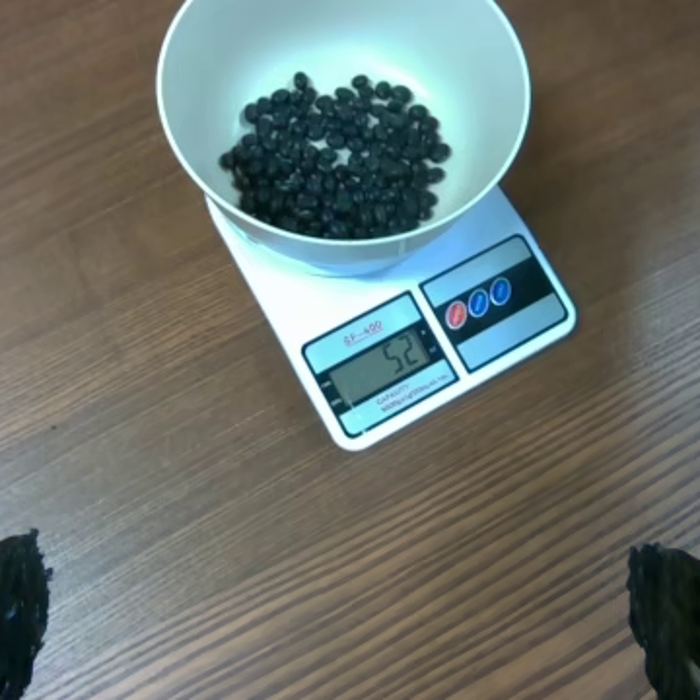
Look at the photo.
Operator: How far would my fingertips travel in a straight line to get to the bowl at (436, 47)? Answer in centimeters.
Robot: 31.2 centimeters
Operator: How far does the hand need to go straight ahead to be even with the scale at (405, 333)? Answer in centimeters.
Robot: 23.5 centimeters
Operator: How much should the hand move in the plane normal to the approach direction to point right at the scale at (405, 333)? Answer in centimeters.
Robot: right: 2.7 centimeters and down: 6.7 centimeters
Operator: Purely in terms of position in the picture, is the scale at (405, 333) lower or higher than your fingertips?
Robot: higher
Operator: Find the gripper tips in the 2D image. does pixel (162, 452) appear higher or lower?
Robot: higher
